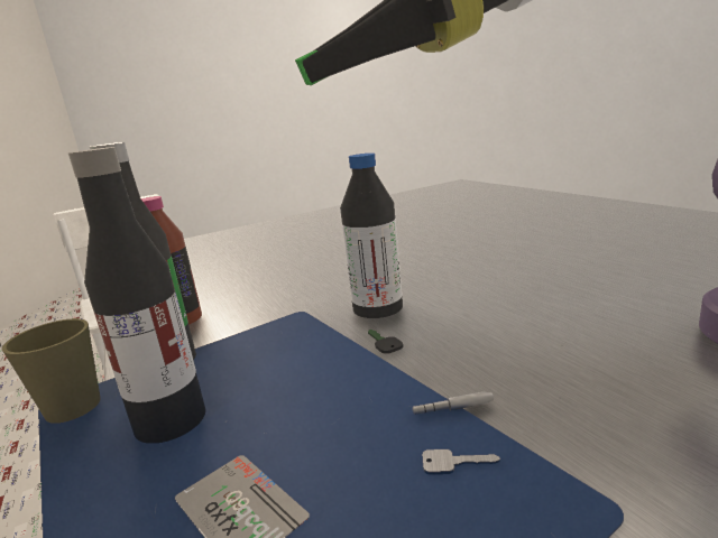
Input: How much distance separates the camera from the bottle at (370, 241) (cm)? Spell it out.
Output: Fifty-three centimetres
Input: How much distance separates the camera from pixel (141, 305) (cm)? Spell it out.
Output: Thirty-five centimetres
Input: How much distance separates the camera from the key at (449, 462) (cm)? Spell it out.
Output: Thirty-two centimetres
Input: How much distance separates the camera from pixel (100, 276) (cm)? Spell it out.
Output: Thirty-four centimetres
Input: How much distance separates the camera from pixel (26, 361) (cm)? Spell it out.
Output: Thirty-nine centimetres
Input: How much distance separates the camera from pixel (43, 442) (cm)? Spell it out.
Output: Forty centimetres
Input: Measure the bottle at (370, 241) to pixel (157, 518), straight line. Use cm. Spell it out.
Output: Thirty-three centimetres
